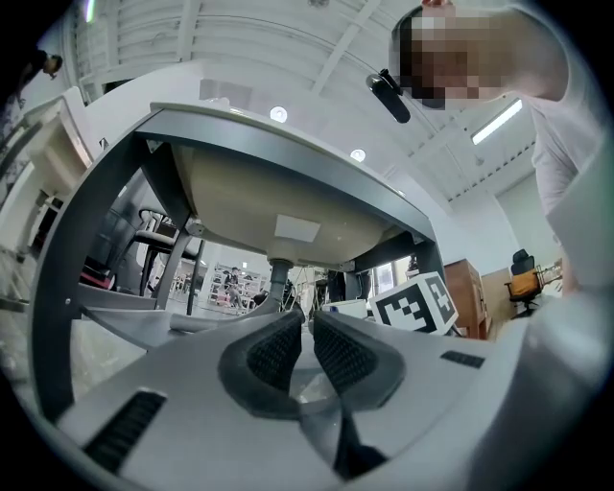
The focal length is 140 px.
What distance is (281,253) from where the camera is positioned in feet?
0.997

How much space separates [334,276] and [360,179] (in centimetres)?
200.3

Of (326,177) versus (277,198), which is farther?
(277,198)

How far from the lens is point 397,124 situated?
60.96 inches

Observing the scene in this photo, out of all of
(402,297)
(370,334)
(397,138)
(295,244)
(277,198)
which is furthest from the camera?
(397,138)

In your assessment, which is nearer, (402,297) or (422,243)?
(402,297)

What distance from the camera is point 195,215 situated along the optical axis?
0.389 metres

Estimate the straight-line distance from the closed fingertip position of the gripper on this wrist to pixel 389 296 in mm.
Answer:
90

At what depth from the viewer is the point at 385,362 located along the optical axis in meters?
0.044

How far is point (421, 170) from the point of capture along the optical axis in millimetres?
2033

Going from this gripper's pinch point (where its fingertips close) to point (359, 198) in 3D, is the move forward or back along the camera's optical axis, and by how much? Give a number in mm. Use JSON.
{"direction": "forward", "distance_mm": 103}

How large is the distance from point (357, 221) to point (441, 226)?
4062mm

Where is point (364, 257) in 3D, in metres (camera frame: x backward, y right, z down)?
(-0.540, 0.222, 0.055)

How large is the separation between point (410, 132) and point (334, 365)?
9.232ft

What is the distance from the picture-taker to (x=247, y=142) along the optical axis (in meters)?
0.164

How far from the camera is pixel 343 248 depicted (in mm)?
346

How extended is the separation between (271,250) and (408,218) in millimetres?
300

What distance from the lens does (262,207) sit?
0.241 m

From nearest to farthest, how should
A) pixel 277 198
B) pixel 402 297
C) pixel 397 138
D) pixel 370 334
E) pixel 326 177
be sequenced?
1. pixel 370 334
2. pixel 402 297
3. pixel 326 177
4. pixel 277 198
5. pixel 397 138

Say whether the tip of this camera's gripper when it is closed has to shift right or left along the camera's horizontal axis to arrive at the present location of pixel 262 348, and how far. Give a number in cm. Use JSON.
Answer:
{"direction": "left", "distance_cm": 3.3}

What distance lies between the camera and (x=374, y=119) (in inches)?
61.87

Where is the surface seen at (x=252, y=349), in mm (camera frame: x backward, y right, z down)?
(-62, -28, 55)

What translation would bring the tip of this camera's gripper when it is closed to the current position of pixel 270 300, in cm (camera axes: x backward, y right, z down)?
(-16.7, -8.3, 6.3)

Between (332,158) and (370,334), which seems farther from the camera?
(332,158)

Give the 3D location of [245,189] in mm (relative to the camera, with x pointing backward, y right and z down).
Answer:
(-221, -103, -90)

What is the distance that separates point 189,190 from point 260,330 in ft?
1.312

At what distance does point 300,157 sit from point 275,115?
4180 millimetres
